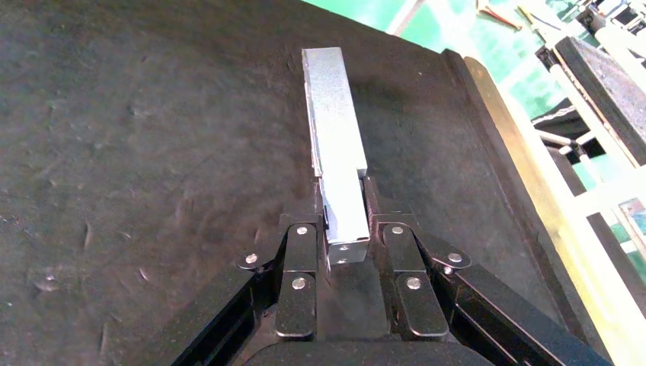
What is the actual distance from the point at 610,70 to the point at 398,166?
993 millimetres

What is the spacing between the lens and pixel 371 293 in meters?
0.178

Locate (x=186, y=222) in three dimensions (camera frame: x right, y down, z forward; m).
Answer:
(-0.062, 0.016, 0.149)

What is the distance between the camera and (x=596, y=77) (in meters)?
0.784

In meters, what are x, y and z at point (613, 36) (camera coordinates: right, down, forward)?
(0.717, -0.373, 0.814)

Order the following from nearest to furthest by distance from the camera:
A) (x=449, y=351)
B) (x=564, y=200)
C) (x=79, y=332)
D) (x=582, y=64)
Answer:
(x=449, y=351) < (x=79, y=332) < (x=564, y=200) < (x=582, y=64)

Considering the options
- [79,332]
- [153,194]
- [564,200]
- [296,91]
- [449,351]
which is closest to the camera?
[449,351]

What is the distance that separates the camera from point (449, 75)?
0.349 m

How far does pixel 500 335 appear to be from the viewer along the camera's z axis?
3.36 inches

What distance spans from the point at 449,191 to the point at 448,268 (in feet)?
0.537

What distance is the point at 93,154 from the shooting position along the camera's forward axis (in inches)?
5.67

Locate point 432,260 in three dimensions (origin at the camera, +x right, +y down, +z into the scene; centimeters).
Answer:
(3.5, 2.4, 10.7)

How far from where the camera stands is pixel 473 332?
0.095 m

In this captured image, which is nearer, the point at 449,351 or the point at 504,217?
the point at 449,351

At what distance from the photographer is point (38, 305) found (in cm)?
11.2

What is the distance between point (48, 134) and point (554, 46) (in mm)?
1093

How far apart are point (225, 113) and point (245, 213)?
6.1 cm

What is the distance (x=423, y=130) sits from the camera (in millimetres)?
276

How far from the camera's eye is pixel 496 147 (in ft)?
1.006

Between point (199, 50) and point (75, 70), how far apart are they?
6.7 centimetres

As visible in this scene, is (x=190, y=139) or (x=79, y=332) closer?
(x=79, y=332)

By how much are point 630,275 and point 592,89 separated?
79.5cm
